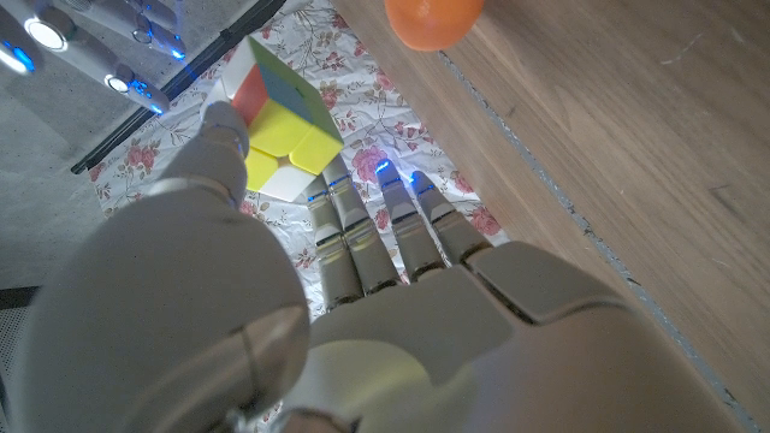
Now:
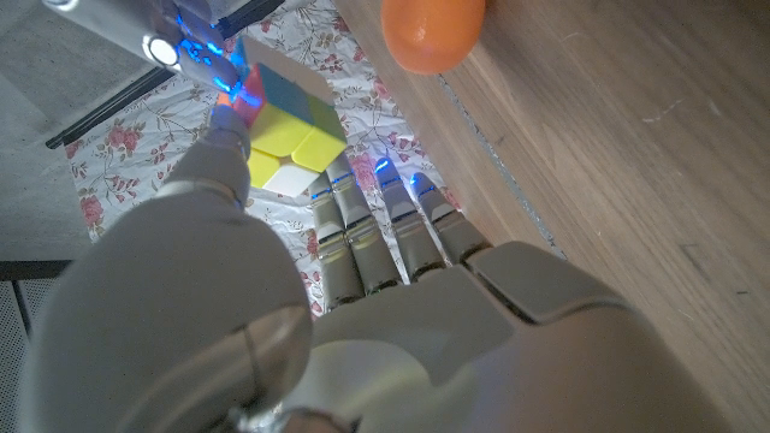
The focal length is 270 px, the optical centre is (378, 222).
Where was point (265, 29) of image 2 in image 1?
[266, 36]
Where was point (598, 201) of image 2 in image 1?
[619, 157]
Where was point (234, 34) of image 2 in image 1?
[237, 43]
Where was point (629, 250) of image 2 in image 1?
[655, 204]
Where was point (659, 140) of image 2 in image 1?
[681, 80]
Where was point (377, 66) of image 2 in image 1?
[378, 58]
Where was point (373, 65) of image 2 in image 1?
[374, 58]
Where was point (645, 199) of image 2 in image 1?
[669, 146]
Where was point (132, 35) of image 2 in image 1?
moved
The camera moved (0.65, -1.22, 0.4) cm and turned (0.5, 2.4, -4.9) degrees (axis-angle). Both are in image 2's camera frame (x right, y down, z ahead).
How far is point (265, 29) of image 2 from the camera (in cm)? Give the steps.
In image 1: (266, 36)
Lens distortion: small, but non-square pixels can throw off triangulation
Estimated depth ≈ 70.1 cm
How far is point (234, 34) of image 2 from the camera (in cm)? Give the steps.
In image 1: (237, 43)
Lens distortion: small, but non-square pixels can throw off triangulation
Estimated depth ≈ 72.7 cm
